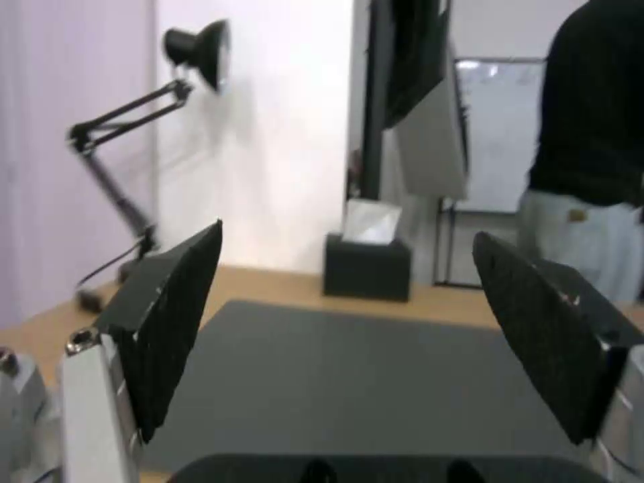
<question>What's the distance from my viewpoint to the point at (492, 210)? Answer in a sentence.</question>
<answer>The point at (492, 210) sits 285 centimeters from the camera.</answer>
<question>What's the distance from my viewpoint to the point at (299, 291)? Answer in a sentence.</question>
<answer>The point at (299, 291) sits 74 centimeters from the camera.</answer>
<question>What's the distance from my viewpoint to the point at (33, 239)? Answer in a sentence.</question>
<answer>The point at (33, 239) sits 91 centimeters from the camera.</answer>
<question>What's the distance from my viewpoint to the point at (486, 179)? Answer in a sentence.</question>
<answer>The point at (486, 179) sits 285 centimeters from the camera.</answer>
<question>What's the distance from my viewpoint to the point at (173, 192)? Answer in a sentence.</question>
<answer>The point at (173, 192) sits 88 centimeters from the camera.</answer>
